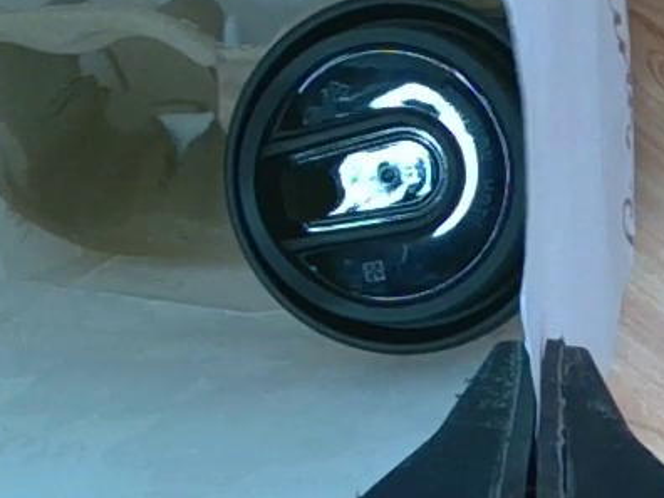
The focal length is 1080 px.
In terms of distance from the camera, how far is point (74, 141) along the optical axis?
1.273ft

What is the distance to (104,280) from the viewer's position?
0.390 metres

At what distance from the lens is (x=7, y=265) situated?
0.386m

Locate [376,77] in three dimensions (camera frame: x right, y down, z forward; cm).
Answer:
(1.1, -3.9, 25.0)

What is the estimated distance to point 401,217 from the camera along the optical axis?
25.3cm

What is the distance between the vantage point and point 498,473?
0.094m

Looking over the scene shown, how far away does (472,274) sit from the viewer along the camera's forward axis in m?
0.249

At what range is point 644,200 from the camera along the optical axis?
371mm

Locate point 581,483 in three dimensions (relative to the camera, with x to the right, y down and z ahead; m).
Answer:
(0.021, 0.020, 0.090)

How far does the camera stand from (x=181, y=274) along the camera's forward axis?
38.5 centimetres

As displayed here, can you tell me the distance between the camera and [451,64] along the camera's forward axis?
243 mm
